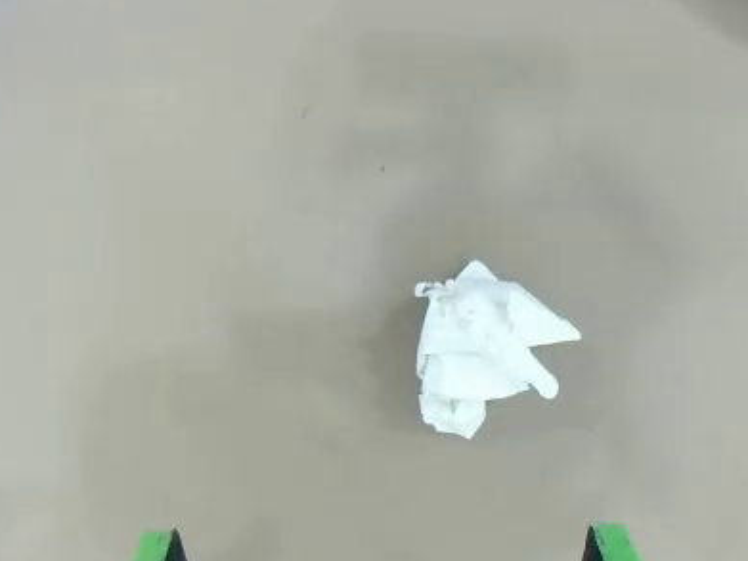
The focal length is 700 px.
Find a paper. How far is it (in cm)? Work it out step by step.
Location: (481, 330)
Endpoints: (418, 373), (549, 310)
Span in pixels = sqrt((549 - 418)^2 + (373 - 310)^2) = 145 px
Real span ≈ 5.4 cm
Distance = focal length * real span / span in pixels = 700 * 5.4 / 145 = 26.1 cm
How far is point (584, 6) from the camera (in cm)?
23.8
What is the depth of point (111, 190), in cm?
25.7
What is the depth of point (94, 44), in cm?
23.8
